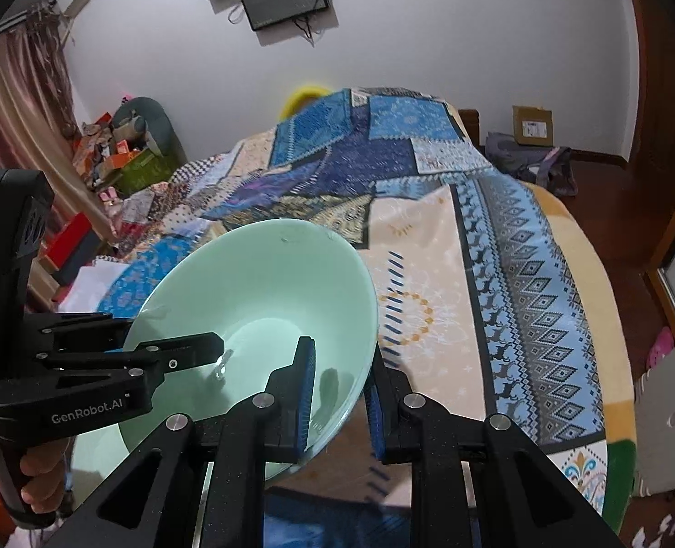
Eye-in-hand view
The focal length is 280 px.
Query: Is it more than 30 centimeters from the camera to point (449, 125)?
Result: yes
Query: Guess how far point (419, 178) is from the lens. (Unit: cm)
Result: It's 39.8 centimeters away.
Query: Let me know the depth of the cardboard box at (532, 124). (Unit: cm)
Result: Close to 92.6 centimeters.
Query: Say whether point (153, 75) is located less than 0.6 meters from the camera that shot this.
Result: no
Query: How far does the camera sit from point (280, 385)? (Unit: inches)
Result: Roughly 3.3 inches.
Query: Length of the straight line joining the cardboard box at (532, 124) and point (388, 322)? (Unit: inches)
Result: It's about 52.0 inches.
